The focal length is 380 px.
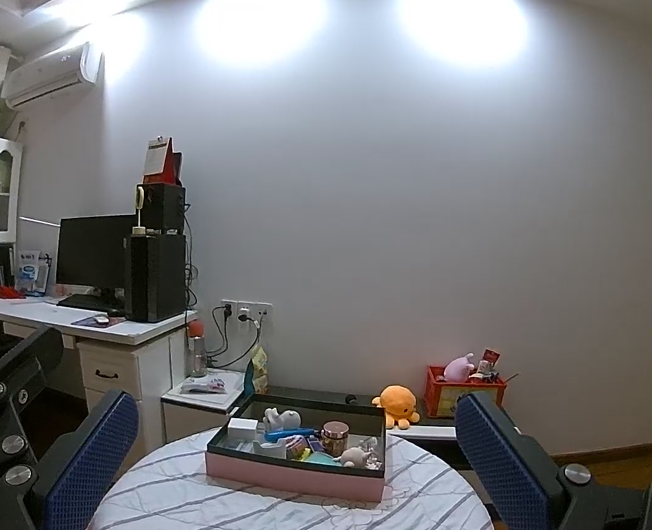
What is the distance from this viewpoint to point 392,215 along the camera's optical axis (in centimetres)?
161.5

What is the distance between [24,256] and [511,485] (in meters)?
2.636

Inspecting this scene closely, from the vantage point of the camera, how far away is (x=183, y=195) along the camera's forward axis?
160.1cm

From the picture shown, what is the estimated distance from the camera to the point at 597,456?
1518mm

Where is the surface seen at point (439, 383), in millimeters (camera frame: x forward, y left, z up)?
(1418, -458, -465)

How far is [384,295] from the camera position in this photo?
1.633 m

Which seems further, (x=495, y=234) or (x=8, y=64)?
(x=8, y=64)

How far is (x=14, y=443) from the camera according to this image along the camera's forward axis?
0.215ft

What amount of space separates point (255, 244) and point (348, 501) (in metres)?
1.334

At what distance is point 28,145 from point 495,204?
9.088ft

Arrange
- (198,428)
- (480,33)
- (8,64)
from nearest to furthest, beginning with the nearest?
(198,428)
(480,33)
(8,64)

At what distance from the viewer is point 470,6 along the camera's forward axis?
152.7 centimetres

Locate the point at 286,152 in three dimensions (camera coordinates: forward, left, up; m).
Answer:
(1.653, 0.171, 0.507)

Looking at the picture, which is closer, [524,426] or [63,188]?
[524,426]

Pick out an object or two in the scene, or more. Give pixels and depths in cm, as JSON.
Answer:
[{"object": "orange plush", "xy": [398, 404], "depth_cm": 135.1}, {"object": "white toy", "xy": [280, 417], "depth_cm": 66.2}, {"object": "copper-lidded jar", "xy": [334, 436], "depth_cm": 59.8}, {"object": "monitor", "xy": [95, 259], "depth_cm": 161.1}, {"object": "white desk", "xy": [129, 333], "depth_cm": 121.7}, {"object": "red crate", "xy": [441, 395], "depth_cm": 141.3}]

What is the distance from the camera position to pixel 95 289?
1.707 m

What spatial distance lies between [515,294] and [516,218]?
34.1 centimetres

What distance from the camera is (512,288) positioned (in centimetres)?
157.0
